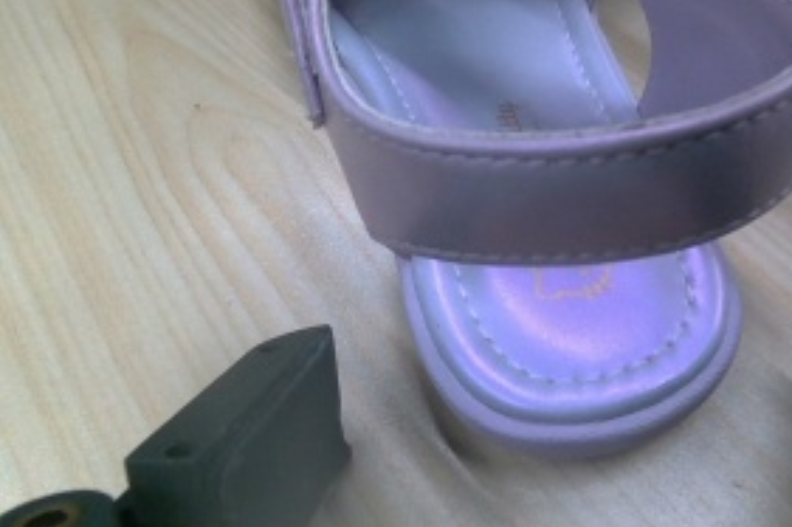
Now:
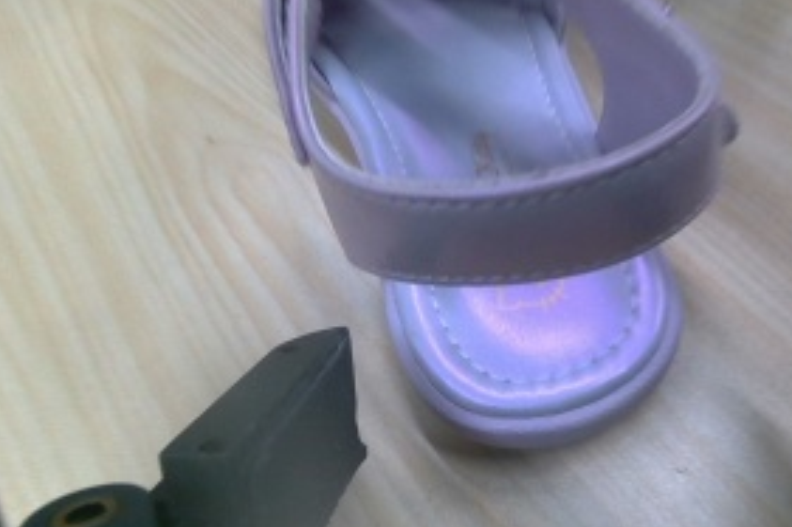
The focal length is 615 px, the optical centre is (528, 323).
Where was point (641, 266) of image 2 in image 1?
[695, 254]
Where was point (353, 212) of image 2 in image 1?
[387, 174]
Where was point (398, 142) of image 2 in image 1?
[414, 111]
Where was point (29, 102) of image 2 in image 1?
out of view
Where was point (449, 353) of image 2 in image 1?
[480, 348]
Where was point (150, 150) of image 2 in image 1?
[130, 117]
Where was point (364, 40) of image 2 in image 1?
[373, 2]
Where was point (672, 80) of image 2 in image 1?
[755, 34]
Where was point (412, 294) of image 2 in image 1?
[435, 280]
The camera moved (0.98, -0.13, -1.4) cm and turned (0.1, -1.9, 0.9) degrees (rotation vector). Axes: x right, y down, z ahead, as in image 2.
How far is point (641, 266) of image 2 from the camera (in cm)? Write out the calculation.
Match in image 1: (695, 254)
Lens distortion: small
With the camera's turn undone = (695, 254) rotated by (-0.1, 1.9, -0.9) degrees = (716, 252)
Shift in x = 716 - 641 = 75 px
Pixels from centre = 716 - 528 = 188 px
Depth = (focal length · move right - pixels from centre · move ahead) / shift = (615 · 0.98 - 188 · (-1.4)) / 75 = (602.7 - (-263.2)) / 75 = 865.9 / 75 = 11.5 cm
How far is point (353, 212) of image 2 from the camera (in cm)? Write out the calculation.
Match in image 1: (387, 174)
Lens distortion: small
With the camera's turn undone = (387, 174) rotated by (-0.1, 1.9, -0.9) degrees = (406, 178)
Shift in x = 406 - 353 = 53 px
Pixels from centre = 406 - 528 = -122 px
Depth = (focal length · move right - pixels from centre · move ahead) / shift = (615 · 0.98 - (-122) · (-1.4)) / 53 = (602.7 - 170.8) / 53 = 431.9 / 53 = 8.1 cm
